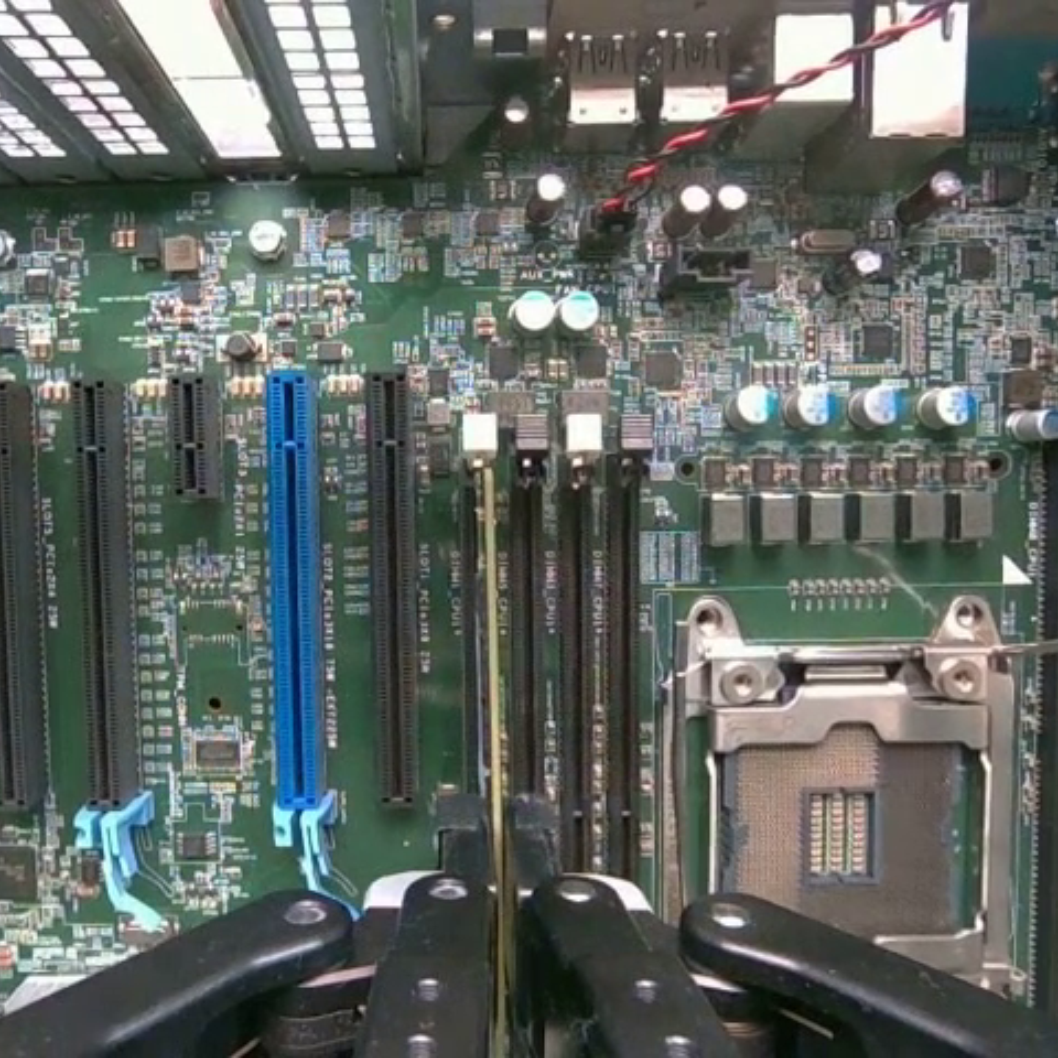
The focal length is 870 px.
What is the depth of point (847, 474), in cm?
18.3
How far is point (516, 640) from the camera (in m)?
0.184
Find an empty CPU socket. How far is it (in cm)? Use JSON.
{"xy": [838, 805], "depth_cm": 18.5}
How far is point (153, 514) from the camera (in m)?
0.186
